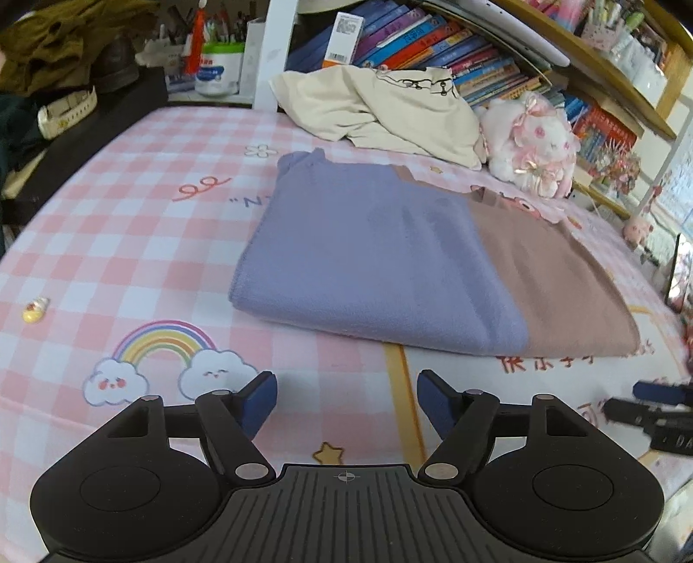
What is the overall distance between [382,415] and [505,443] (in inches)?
3.13

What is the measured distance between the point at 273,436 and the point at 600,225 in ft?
2.498

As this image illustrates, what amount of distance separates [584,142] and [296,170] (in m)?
0.703

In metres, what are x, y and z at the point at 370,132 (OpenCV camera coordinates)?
(0.033, -0.237, 0.420)

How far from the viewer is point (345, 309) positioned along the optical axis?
7.04 inches

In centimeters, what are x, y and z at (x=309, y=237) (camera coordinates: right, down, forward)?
(-2.4, -3.9, 20.2)

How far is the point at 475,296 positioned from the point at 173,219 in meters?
0.246

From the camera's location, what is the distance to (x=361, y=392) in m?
0.178

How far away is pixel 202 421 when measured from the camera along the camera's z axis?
0.079 m

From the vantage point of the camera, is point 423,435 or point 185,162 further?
point 185,162

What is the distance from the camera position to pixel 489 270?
251 millimetres

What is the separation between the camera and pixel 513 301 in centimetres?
23.9

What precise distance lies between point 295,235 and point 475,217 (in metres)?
0.204

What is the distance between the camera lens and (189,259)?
21.1 centimetres

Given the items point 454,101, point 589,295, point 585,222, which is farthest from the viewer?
point 585,222

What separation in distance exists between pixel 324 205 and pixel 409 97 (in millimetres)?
335

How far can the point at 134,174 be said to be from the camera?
26.5 cm

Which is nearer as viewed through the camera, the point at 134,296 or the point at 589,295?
the point at 134,296

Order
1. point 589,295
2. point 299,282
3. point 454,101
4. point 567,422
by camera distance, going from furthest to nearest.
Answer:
point 454,101
point 589,295
point 299,282
point 567,422

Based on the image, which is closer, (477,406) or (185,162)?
(477,406)

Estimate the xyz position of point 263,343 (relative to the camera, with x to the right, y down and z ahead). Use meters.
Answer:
(-0.049, 0.026, 0.184)

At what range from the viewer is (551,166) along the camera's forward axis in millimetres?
450

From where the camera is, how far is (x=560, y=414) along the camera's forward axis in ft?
0.251
